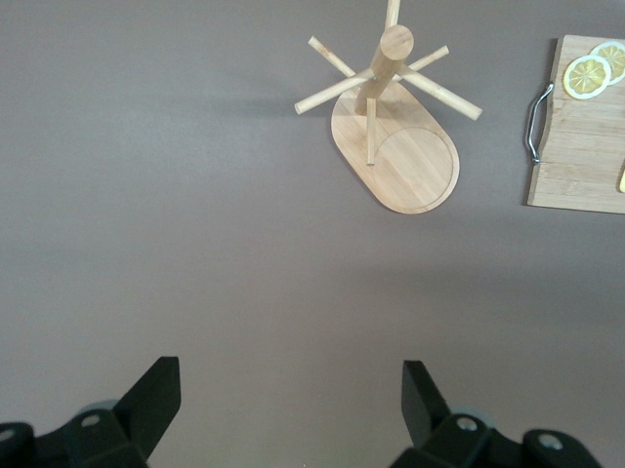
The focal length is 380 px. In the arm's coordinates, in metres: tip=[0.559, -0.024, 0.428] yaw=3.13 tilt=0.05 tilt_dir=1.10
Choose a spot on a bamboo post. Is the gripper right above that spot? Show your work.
Bamboo post: at (395, 44)
Where the gripper would land: (315, 240)
Error right in the image ≈ 0.070 m
Error up in the image ≈ 0.187 m
Image right, in the arm's axes = (cos(yaw), sin(yaw)) = (cos(3.13), sin(3.13)) = (-1.000, 0.012)
Image up, in the arm's axes = (-sin(yaw), cos(yaw)) = (-0.012, -1.000)
Move = error right × image right + error up × image up = 0.070 × (-1.000, 0.012) + 0.187 × (-0.012, -1.000) = (-0.072, -0.186) m
New position = tip + move = (0.559, -0.024) + (-0.072, -0.186) = (0.487, -0.210) m
Distance to move = √((-0.072)² + (-0.186)²) = 0.199 m
Lined up (within 0.02 m)? 0.199 ≥ 0.02, so no
